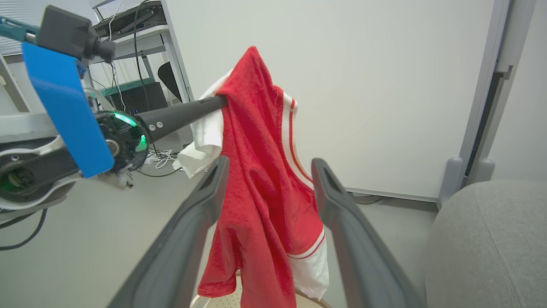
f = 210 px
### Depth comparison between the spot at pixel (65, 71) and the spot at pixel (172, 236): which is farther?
The spot at pixel (65, 71)

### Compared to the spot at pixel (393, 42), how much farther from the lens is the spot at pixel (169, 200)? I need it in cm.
49.3 cm

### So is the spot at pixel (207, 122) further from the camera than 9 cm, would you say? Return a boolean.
True

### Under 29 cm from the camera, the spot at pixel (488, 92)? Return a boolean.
False

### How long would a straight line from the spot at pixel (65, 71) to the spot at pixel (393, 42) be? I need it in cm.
65.7 cm

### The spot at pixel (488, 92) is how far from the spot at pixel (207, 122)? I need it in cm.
69.9 cm

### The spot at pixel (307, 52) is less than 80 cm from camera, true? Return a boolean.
True

